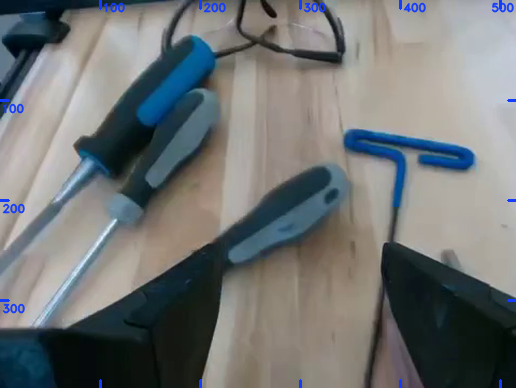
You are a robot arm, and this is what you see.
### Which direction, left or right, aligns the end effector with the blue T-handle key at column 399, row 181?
right

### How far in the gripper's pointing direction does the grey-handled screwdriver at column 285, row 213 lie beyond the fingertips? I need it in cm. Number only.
6.5

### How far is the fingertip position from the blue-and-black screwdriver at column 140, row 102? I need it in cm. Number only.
16.1

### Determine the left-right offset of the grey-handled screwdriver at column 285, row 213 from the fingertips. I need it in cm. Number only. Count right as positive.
-0.3

